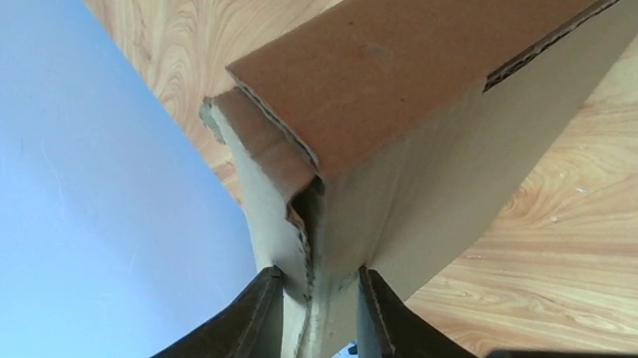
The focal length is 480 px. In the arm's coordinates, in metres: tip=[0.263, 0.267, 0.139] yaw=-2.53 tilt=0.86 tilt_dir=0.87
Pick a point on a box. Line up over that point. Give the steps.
Box: pixel (391, 117)
Where the gripper would land: (545, 77)
Offset right in the picture ≈ 0.008 m (measured in the arm's xy plane; from this camera angle, the point appears left of the landing spot)
Offset up in the picture ≈ 0.066 m (measured in the arm's xy plane; from this camera angle, the point appears below the landing spot)
Picture right, in the arm's axes = (cos(yaw), sin(yaw)) = (cos(-2.53), sin(-2.53)) = (-0.819, -0.574)
Picture up, in the arm's axes = (-sin(yaw), cos(yaw)) = (0.574, -0.819)
Move = offset right · picture right + offset up · picture up = 0.008 · (-0.819, -0.574) + 0.066 · (0.574, -0.819) = (0.031, -0.059) m
Target = tip + move = (0.263, 0.267) + (0.031, -0.059) = (0.294, 0.208) m
Distance to move = √(0.031² + (-0.059)²) = 0.067 m
Lined up before moving (within 0.02 m)? 0.067 ≥ 0.02, so no
